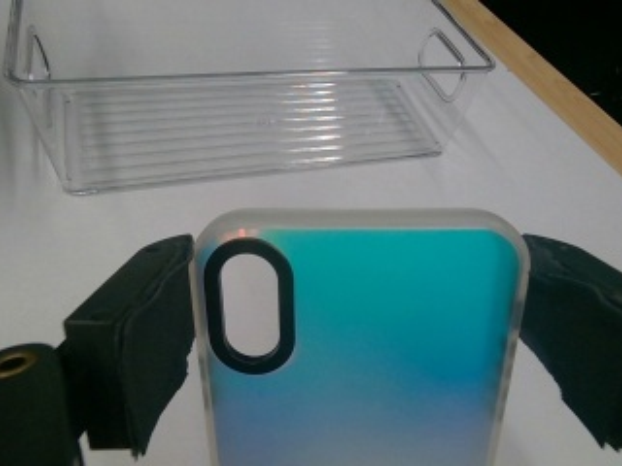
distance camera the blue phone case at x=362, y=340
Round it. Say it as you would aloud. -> eight centimetres
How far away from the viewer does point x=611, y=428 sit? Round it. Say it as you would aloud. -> seven centimetres
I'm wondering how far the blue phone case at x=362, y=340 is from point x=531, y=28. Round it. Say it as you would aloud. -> one hundred fifty-six centimetres
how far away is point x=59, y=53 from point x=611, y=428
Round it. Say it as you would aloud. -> thirty-seven centimetres
